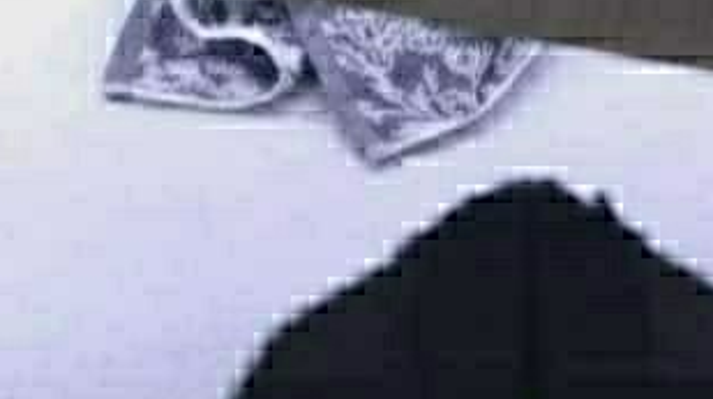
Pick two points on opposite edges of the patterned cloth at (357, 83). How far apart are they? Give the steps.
Real span ≈ 17.6 cm
Endpoints: (119, 36), (488, 110)
Span in pixels = √((488 - 119)² + (110 - 36)²) = 376 px
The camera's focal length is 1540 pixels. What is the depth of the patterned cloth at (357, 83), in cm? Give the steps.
Depth = focal length × real span / span in pixels = 1540 × 17.6 / 376 = 72.1 cm
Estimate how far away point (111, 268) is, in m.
0.661
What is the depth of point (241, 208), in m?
0.691
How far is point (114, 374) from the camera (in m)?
0.625
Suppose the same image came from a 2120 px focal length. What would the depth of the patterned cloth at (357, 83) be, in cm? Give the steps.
Depth = focal length × real span / span in pixels = 2120 × 17.6 / 376 = 99.2 cm
